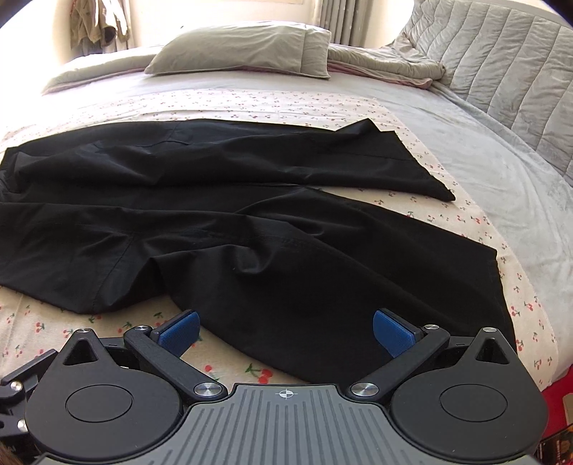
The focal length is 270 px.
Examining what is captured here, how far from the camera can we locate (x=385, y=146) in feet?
1.418

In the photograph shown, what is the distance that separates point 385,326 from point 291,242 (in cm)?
11.5

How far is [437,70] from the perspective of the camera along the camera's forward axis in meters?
0.910

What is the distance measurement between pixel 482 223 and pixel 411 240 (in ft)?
0.611

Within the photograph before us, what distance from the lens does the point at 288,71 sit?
2.461 ft

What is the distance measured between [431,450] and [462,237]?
0.307m

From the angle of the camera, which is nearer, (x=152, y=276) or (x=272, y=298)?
(x=152, y=276)

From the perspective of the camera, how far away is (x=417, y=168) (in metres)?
0.394

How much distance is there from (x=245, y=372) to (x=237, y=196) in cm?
18.2

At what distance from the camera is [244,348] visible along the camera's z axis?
0.173 metres

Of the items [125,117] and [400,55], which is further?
[400,55]

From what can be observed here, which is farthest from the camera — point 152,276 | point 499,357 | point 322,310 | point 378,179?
point 378,179

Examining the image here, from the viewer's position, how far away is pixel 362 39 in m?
1.894

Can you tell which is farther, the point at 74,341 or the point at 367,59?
the point at 367,59

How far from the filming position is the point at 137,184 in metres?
0.282

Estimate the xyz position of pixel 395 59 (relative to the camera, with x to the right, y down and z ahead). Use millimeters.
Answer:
(550, -973, 1046)

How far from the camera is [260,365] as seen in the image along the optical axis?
172 mm

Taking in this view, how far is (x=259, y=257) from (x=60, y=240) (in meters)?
0.227

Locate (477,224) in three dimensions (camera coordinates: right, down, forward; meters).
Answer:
(0.272, -0.033, 0.315)

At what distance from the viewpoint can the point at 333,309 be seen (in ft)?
0.646

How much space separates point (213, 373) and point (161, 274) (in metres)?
0.080

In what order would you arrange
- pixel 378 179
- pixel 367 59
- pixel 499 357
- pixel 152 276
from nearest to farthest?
1. pixel 499 357
2. pixel 152 276
3. pixel 378 179
4. pixel 367 59

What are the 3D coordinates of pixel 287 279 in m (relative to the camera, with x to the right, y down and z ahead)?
(-0.001, 0.025, 0.202)
